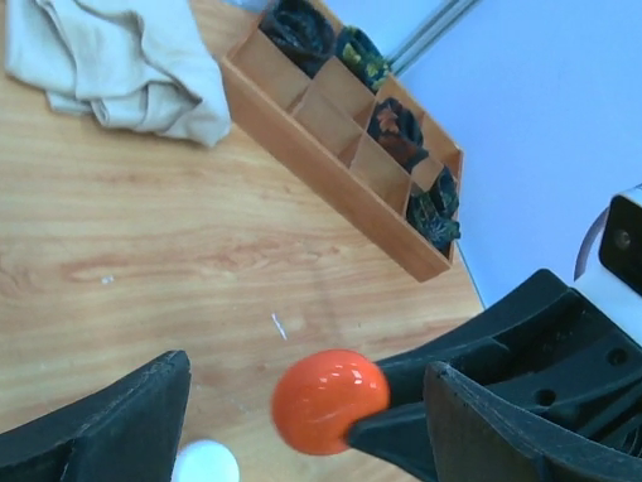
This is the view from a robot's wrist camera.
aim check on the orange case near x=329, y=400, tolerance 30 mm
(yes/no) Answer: no
